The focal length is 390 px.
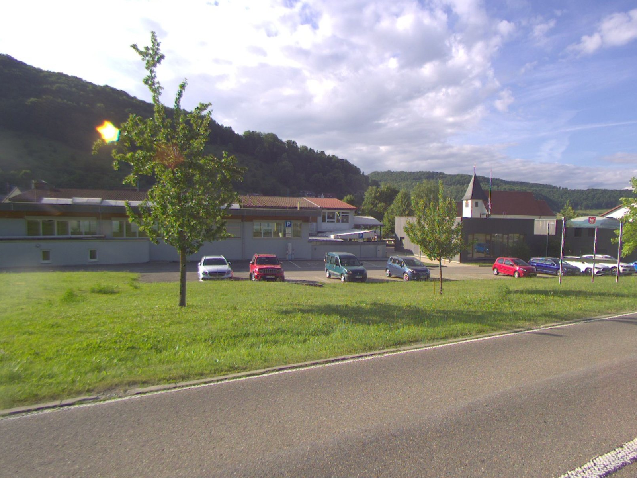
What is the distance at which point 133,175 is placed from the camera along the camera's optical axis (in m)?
9.67

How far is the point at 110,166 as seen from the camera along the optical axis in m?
10.4

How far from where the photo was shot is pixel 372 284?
73.6ft

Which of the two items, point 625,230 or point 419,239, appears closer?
point 419,239

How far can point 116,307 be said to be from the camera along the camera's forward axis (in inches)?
414

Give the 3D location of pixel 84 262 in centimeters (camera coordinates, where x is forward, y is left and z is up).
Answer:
(3169, 1830, -178)

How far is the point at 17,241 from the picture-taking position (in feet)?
101

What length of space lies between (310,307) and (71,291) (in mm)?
9429

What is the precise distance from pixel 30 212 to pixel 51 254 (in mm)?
4223

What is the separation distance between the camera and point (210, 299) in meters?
12.3

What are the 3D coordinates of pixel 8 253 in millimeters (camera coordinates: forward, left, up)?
(30651, 23150, -1027)

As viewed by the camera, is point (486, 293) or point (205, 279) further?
point (205, 279)

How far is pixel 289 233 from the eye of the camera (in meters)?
39.5

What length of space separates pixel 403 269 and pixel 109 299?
18862mm

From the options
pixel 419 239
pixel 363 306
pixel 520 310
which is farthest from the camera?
pixel 419 239

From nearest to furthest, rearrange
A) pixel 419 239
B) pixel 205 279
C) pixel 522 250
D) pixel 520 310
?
pixel 520 310 < pixel 419 239 < pixel 205 279 < pixel 522 250

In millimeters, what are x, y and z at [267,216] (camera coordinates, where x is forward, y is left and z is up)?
(39012, 4963, 2129)

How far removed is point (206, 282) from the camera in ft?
57.4

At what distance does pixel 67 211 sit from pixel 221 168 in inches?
1105

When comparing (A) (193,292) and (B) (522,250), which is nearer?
(A) (193,292)

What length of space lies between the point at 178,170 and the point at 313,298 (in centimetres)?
541

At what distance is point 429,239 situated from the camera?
15450 millimetres

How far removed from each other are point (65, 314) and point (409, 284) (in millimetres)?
16885
